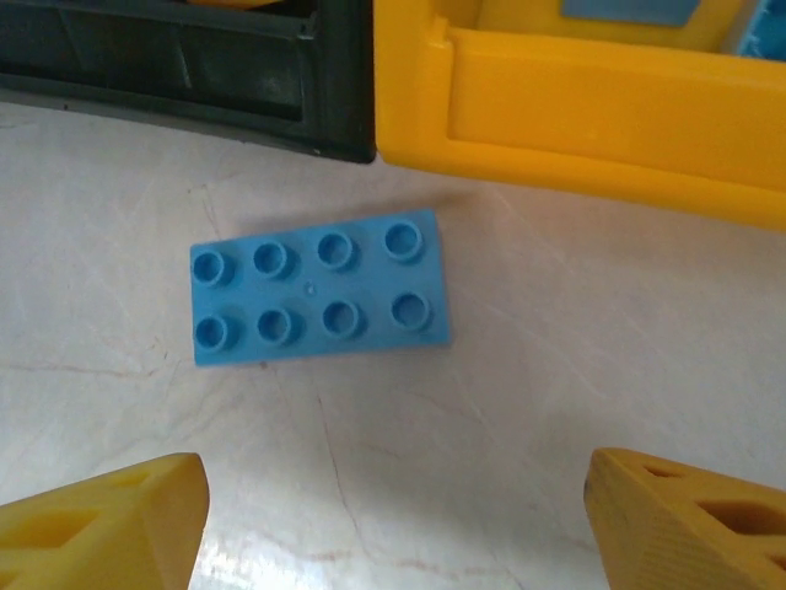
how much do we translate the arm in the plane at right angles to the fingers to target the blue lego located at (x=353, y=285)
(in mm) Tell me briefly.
Roughly 10 mm to the left and 25 mm up.

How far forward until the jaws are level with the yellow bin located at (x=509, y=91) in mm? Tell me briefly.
About 29 mm along the axis.

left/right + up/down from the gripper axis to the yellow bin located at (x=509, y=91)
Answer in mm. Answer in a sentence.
The gripper should go 21 mm to the right and 67 mm up.

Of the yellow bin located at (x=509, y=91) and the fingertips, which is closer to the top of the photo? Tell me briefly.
The yellow bin located at (x=509, y=91) is closer to the top edge than the fingertips.

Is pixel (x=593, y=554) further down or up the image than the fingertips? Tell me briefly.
In the image, pixel (x=593, y=554) appears further down.

